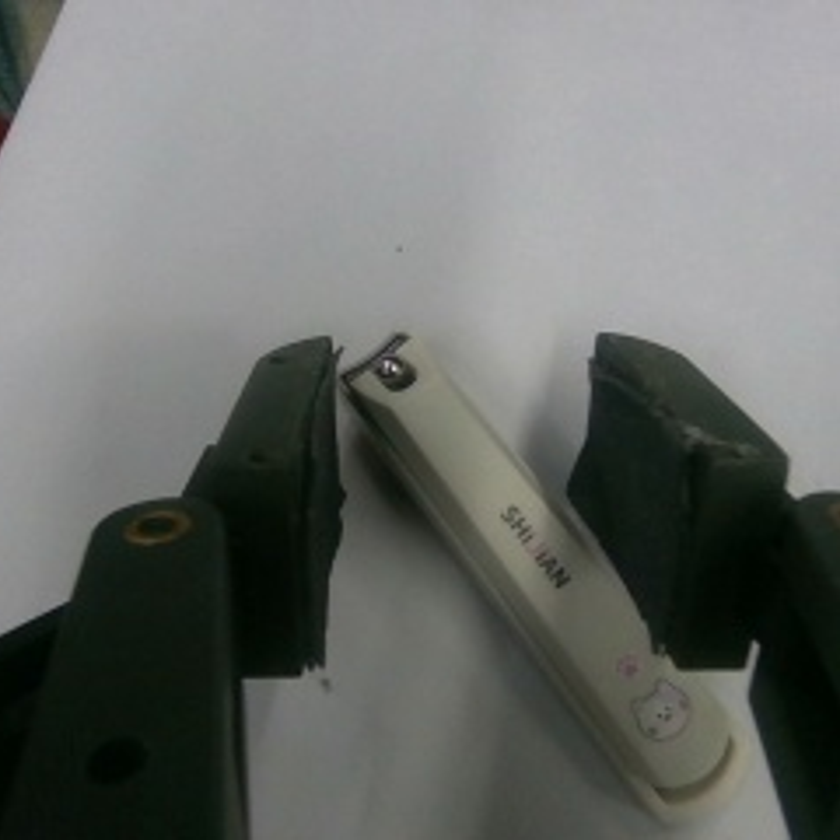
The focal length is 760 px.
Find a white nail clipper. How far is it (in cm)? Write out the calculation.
Pixel: (642, 705)
Opposite edges: (503, 611), (592, 542)
Span in the image = sqrt((592 - 503)^2 + (611 - 542)^2) = 113 px
Actual span: about 1.3 cm
Distance = focal length * actual span / span in the image = 760 * 1.3 / 113 = 8.7 cm
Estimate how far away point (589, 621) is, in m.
0.09
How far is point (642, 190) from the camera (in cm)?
11.9
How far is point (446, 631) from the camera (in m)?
0.10
